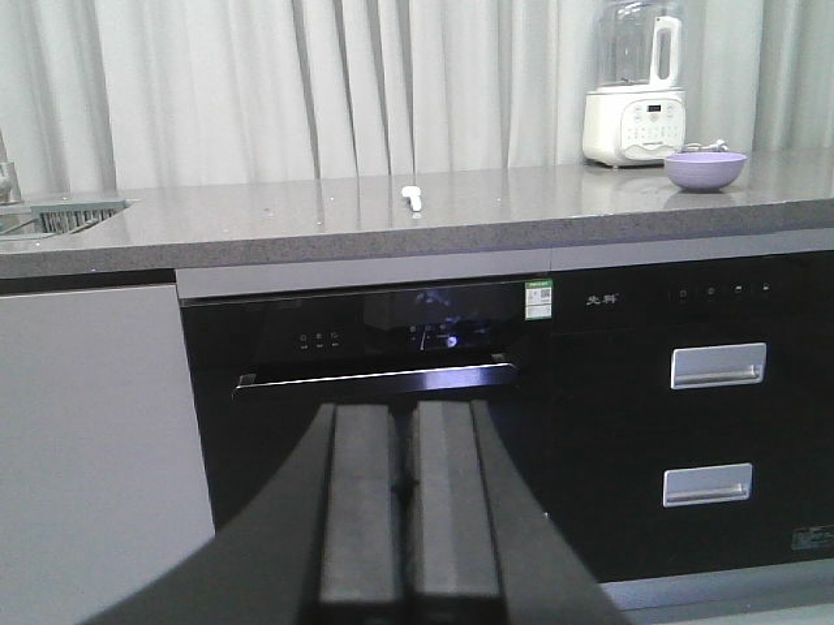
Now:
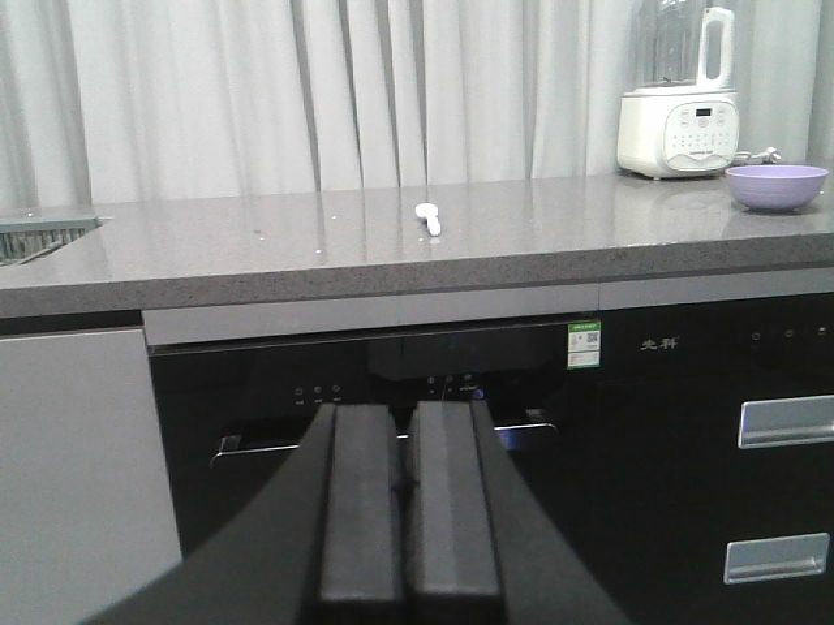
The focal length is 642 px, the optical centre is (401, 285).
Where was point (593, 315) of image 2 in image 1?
[546, 275]
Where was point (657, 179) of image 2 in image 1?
[616, 167]
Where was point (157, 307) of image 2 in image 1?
[187, 267]
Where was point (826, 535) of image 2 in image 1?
[750, 465]
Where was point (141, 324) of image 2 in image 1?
[174, 281]
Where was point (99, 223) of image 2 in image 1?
[127, 205]
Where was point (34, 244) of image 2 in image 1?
[69, 223]
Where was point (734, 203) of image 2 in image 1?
[671, 185]
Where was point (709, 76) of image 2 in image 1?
[661, 76]
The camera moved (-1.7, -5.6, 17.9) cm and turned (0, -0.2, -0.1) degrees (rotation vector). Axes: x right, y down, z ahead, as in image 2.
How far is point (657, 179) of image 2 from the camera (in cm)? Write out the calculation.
Same point in image 1: (616, 167)
Lens distortion: small
Corrected for the turn = (616, 167) rotated by (0, 0.2, 0.1) degrees = (619, 167)
Disparity in x = 619 - 657 = -38 px
Pixels from centre = 619 - 401 = 218 px
Depth = (focal length * move right - pixels from centre * move ahead) / disparity = (642 * (-1.7) - 218 * 17.9) / (-38) = (-1091.4 - 3902.2) / (-38) = -4993.6 / (-38) = 131.4 cm
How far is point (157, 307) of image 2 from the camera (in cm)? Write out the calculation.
Same point in image 1: (187, 267)
Lens distortion: small
Corrected for the turn = (187, 267) rotated by (0, 0.2, 0.1) degrees = (190, 267)
Disparity in y = 267 - 307 = -40 px
Pixels from centre = 267 - 285 = -18 px
Depth = (focal length * move down - pixels from centre * move ahead) / disparity = (642 * (-5.6) - (-18) * 17.9) / (-40) = (-3595.2 - (-322.2)) / (-40) = -3273 / (-40) = 81.8 cm
